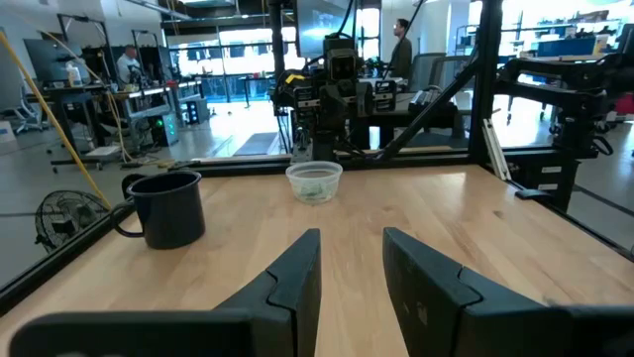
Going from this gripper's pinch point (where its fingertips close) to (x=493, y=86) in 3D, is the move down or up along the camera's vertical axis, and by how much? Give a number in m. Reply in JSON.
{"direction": "up", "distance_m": 0.222}

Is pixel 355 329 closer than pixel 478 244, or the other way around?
pixel 355 329

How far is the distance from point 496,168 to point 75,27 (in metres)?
5.054

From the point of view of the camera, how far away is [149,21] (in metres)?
4.651

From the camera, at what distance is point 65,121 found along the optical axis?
366.6cm

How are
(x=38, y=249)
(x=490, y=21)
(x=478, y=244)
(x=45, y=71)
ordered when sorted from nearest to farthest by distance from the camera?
(x=478, y=244) < (x=490, y=21) < (x=38, y=249) < (x=45, y=71)

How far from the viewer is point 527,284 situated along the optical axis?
0.348 meters

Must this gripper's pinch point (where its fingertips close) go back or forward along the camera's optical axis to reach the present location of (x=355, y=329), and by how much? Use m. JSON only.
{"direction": "forward", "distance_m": 0.193}

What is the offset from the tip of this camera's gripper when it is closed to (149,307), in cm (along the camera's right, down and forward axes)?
(-19.6, 11.8, 23.7)

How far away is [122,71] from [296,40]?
3808 millimetres

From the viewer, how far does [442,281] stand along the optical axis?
68 mm

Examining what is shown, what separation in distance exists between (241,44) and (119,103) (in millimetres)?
1815

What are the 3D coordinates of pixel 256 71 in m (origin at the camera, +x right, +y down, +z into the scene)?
(-0.943, -1.622, 4.735)

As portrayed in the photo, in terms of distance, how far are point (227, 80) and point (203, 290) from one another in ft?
15.912

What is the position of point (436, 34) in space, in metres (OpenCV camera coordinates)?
(1.632, -2.064, 4.462)

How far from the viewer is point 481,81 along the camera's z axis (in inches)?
26.70

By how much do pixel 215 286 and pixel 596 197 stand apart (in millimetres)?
2894

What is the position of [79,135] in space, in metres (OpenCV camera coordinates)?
(-3.047, -0.588, 4.028)

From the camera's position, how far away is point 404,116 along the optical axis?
1156 mm

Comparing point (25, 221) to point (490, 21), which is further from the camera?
point (25, 221)

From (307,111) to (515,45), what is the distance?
177.04 inches

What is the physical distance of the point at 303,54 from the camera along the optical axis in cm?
119.2

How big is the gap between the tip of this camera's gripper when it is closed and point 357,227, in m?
0.391

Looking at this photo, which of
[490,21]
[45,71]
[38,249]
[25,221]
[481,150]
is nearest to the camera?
[490,21]

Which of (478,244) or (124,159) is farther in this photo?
(124,159)

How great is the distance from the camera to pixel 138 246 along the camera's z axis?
475 millimetres

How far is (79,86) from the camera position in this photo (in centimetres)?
361.3
